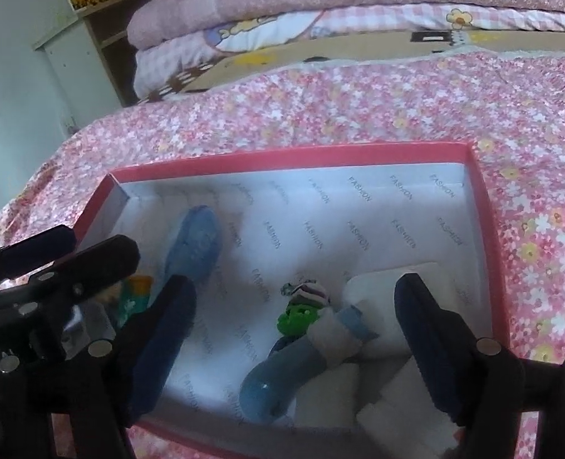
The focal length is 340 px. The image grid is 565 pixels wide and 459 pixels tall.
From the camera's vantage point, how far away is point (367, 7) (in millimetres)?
525

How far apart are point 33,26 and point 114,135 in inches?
51.60

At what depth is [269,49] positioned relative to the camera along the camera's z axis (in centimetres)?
61.8

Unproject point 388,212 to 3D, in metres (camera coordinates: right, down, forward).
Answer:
(0.064, -0.010, 0.201)

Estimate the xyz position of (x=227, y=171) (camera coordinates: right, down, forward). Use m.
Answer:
(-0.040, -0.041, 0.240)

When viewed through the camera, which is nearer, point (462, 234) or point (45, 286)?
point (45, 286)

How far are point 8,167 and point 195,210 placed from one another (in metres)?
1.443

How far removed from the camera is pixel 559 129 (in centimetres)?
22.5

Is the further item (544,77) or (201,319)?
(544,77)

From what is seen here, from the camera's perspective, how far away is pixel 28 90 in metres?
1.111

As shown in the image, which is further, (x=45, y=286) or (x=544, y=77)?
(x=544, y=77)

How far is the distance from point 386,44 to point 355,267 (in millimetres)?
471

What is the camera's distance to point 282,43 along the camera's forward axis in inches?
24.28

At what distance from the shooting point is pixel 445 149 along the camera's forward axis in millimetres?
181

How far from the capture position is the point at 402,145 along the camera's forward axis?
18.8cm

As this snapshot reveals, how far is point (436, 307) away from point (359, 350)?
55 mm

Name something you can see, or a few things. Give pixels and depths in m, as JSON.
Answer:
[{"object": "red-rimmed box", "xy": [486, 238], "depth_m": 0.150}, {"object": "white blocks", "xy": [408, 416], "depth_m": 0.102}]

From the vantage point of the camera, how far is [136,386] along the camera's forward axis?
2.84 inches
